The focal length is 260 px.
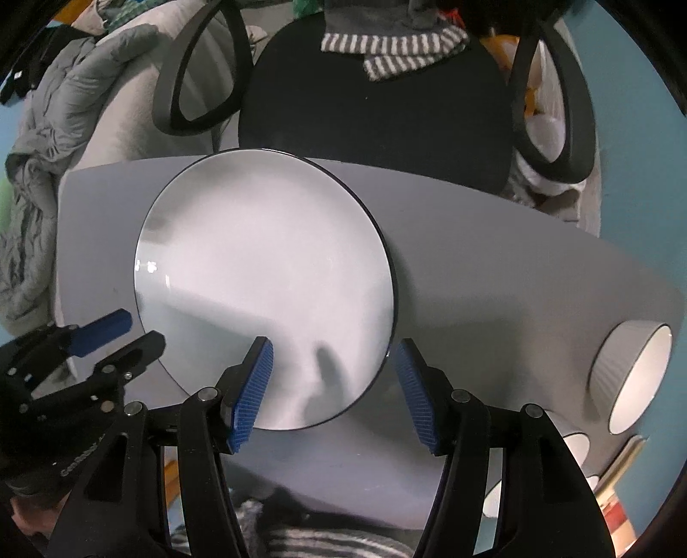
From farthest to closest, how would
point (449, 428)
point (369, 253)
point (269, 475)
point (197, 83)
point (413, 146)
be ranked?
point (197, 83) → point (413, 146) → point (269, 475) → point (369, 253) → point (449, 428)

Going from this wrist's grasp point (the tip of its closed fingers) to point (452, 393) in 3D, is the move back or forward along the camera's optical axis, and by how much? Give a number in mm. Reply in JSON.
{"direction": "back", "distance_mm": 55}

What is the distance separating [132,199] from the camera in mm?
193

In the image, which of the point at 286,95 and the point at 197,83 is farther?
the point at 197,83

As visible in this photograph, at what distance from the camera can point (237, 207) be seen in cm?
14.1

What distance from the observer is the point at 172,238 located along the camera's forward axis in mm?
146

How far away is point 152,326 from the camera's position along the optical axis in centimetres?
15.1

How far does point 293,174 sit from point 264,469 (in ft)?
0.910

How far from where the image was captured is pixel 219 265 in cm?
15.6

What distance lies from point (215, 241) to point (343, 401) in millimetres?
122

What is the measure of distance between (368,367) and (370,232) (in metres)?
0.068

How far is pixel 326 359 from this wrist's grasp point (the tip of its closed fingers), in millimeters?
22

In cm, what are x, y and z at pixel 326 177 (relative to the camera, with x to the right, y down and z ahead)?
(-0.2, -4.5, 11.4)

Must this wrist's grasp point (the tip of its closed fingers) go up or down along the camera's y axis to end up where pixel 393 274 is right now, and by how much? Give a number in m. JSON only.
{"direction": "up", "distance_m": 0.038}

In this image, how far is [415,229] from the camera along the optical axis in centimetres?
16.0

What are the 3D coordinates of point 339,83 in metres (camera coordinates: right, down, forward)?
(0.012, -0.316, 0.346)

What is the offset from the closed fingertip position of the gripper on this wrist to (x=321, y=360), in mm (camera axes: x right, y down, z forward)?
(-7, 12, 20)

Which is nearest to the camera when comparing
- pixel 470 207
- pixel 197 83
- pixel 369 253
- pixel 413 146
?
pixel 369 253

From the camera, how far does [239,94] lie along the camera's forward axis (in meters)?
0.371

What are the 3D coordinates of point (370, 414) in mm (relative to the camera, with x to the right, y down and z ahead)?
(30, 108, 187)

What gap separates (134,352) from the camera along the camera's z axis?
0.110m

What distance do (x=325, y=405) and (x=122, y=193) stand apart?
26.7cm

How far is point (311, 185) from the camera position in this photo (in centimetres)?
12.0

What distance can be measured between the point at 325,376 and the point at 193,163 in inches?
5.63

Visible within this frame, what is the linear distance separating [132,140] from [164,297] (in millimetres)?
683

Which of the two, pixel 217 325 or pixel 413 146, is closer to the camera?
pixel 217 325
